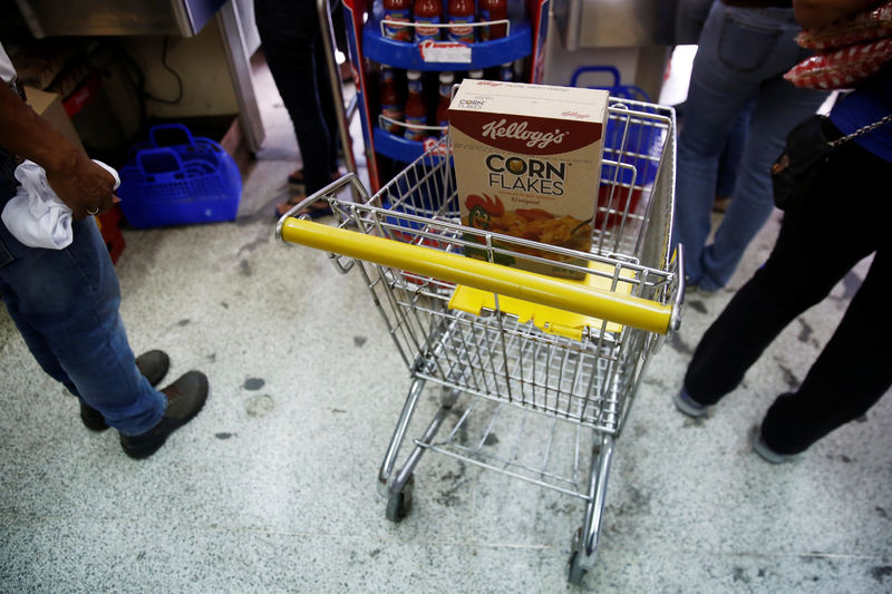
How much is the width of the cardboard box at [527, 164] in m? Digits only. 0.22
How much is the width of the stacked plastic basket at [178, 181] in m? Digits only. 0.32
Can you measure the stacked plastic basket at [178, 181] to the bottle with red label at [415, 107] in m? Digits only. 0.84
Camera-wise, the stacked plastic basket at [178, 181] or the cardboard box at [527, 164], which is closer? cardboard box
